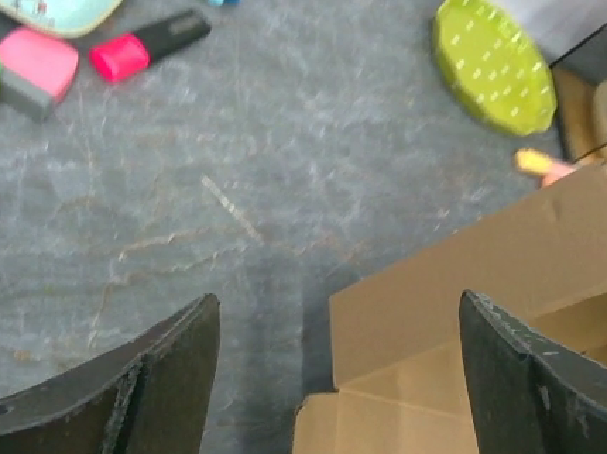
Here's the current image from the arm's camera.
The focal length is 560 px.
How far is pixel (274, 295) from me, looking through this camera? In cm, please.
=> Roughly 40.7 cm.
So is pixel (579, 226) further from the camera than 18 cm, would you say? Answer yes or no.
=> Yes.
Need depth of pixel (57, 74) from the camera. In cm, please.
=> Roughly 36.6 cm.
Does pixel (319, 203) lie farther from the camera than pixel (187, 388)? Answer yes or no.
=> Yes.
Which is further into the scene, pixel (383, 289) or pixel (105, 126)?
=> Pixel (105, 126).
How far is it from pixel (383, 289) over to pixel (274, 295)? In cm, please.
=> Roughly 10.3 cm.
